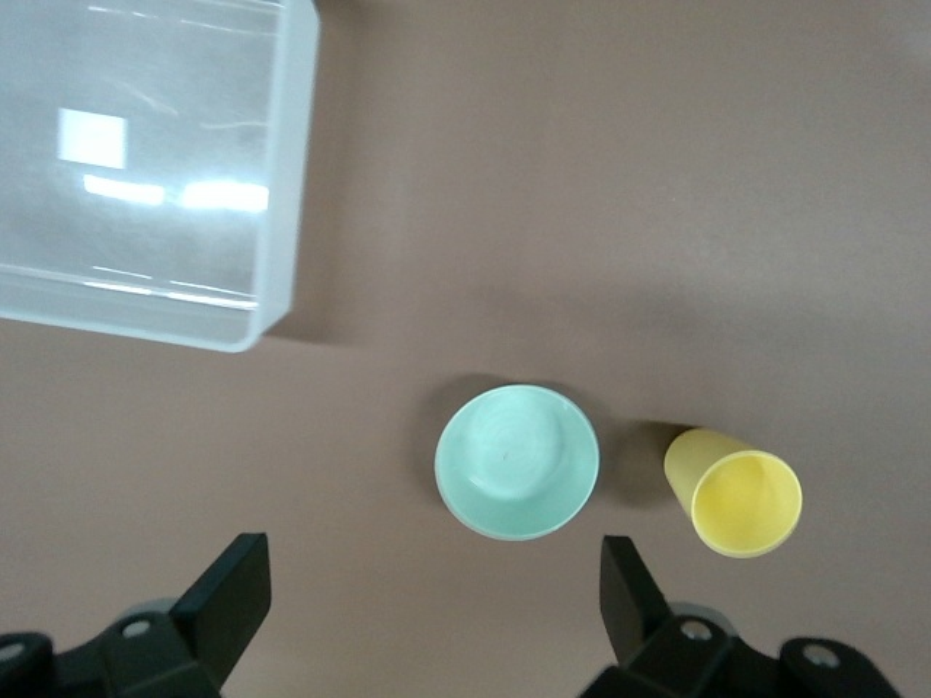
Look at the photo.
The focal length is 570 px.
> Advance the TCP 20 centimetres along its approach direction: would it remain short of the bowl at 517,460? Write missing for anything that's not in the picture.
Yes
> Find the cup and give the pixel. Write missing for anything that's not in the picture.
735,499
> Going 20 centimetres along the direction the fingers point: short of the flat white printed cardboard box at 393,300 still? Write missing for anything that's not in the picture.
missing
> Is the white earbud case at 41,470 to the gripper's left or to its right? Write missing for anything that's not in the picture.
missing
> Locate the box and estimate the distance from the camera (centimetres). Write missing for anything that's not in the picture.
162,218, 42 centimetres
